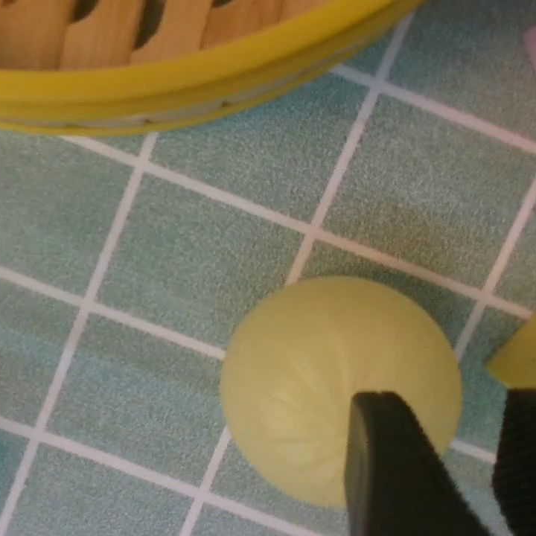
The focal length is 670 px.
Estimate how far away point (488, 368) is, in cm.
17.9
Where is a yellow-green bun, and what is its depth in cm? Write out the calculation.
Position in the image: (337, 337)
Edges: (233, 438), (440, 329)
Apparent size = √((440 − 233)² + (438 − 329)²) = 234 px
Physical size ≈ 5.4 cm
Depth = focal length × physical size ÷ apparent size = 670 × 5.4 ÷ 234 = 15.5 cm
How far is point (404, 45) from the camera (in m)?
0.17
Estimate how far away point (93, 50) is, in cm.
15.1
